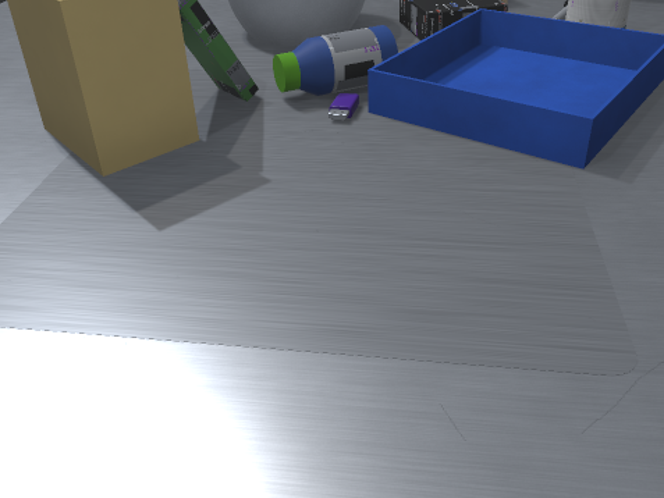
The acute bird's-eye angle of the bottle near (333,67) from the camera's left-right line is 23°.
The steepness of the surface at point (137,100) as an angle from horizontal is 90°.
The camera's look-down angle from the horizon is 36°.
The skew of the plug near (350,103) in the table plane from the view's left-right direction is 74°.
